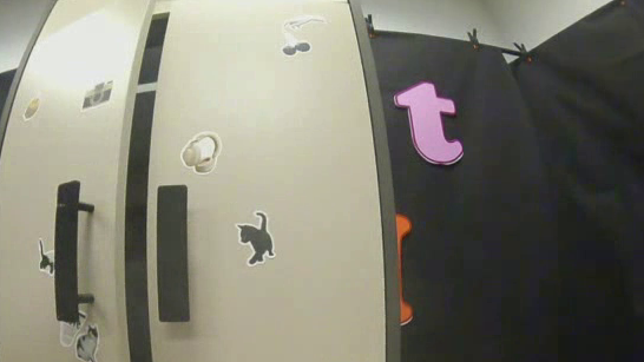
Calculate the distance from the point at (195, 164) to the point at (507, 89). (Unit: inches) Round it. It's about 50 in.
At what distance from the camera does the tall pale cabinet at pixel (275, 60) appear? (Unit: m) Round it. Approximately 0.49 m.
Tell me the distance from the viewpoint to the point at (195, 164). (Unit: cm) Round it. 42 cm, roughly.
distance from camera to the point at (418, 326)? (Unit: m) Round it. I'd say 0.92 m.
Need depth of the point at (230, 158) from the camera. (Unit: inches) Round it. 17 in or so.
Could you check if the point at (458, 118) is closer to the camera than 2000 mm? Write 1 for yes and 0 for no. 1
